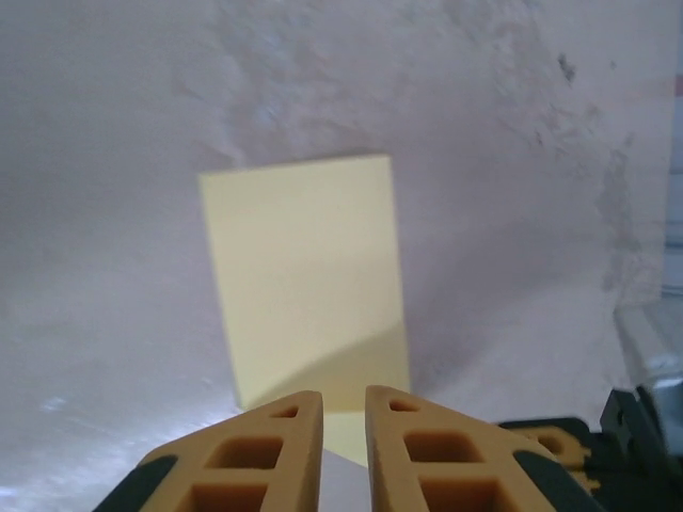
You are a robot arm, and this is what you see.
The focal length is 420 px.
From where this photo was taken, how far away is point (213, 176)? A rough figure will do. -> 16 centimeters
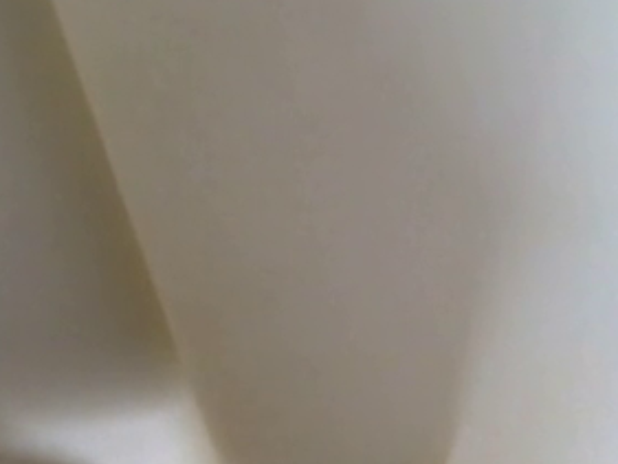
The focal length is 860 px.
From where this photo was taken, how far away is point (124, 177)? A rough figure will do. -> 7 centimeters
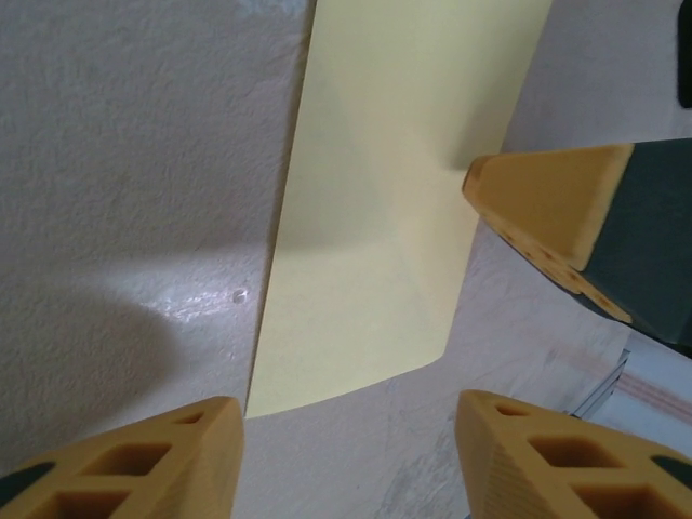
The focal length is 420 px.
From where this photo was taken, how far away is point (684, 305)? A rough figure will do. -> 11 centimeters
